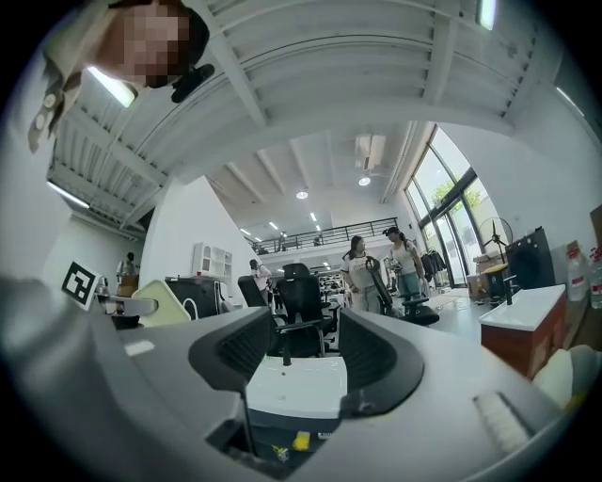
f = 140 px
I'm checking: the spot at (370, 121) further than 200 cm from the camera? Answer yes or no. no
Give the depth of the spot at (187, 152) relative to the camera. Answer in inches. 53.5 in
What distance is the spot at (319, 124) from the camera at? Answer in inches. 44.6 in
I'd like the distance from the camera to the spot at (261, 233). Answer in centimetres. 739.6 cm
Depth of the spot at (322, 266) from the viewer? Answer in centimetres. 736.5 cm
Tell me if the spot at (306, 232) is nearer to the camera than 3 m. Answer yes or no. no
